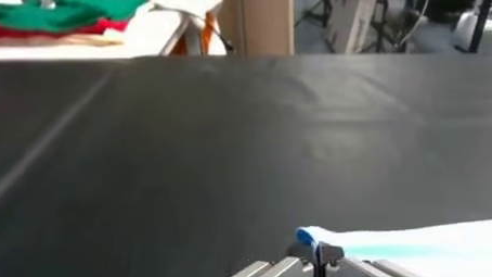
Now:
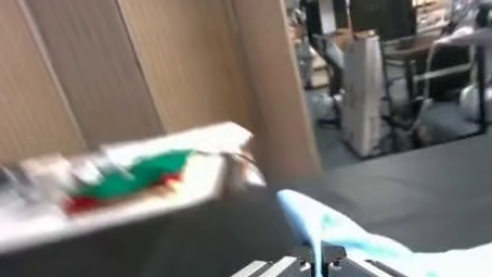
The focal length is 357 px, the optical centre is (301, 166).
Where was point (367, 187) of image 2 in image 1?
[338, 81]
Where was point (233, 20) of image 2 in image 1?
out of view
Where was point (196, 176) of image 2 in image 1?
[145, 31]
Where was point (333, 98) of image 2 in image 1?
out of view
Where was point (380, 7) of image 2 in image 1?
out of view
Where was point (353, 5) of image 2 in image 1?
out of view
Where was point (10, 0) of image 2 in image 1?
out of view
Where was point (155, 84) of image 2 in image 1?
out of view
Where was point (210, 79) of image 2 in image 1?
out of view
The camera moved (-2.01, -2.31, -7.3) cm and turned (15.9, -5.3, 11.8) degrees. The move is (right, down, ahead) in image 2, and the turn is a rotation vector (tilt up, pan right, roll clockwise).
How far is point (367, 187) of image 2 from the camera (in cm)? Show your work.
Match in image 1: (338, 81)
Lens distortion: small
With the camera's turn undone = (338, 81) rotated by (-15.9, 5.3, -11.8) degrees = (362, 172)
Disparity in y = 172 - 187 = -15 px
Pixels from centre = 172 - 166 = 6 px
Depth = (focal length * move down - pixels from centre * move ahead) / disparity = (357 * (-2.31) - 6 * (-7.3)) / (-15) = (-824.67 - (-43.8)) / (-15) = -780.87 / (-15) = 52.1 cm
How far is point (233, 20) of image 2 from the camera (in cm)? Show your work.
Match in image 1: out of view, so can't triangulate
Depth ~ 175.0 cm
